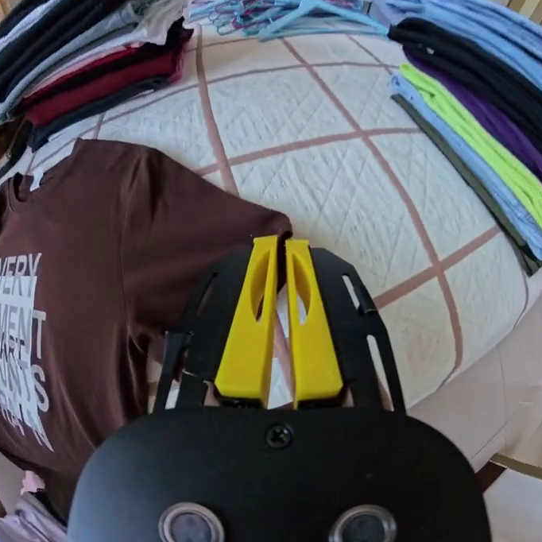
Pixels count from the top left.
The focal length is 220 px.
What is the distance between the surface at (277, 379) and the surface at (398, 319), measured point to point in m? Return JSON.
Answer:
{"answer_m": 0.125}
Distance of the surface at (432, 383) from the lens in m? Return JSON.
Answer:
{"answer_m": 0.183}
Is the surface at (479, 323) more than 0.08 meters from where the picture was taken? Return JSON.
Answer:
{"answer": true}
In this picture, how far from the camera is the surface at (181, 113) in m? Return JSON.
Answer:
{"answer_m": 0.253}
What's the distance to the surface at (277, 379) from the camera position in m? Return JSON.
Answer:
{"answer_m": 0.178}
Report the point-to-point distance between the surface at (424, 307) and the surface at (479, 323). I need it in m. Return JSON.
Answer:
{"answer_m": 0.092}
what depth is the surface at (398, 319) at
I need it in m. Return JSON.
Answer:
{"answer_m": 0.189}
Is the surface at (404, 338) at less than 0.3 meters from the camera? Return JSON.
Answer:
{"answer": true}
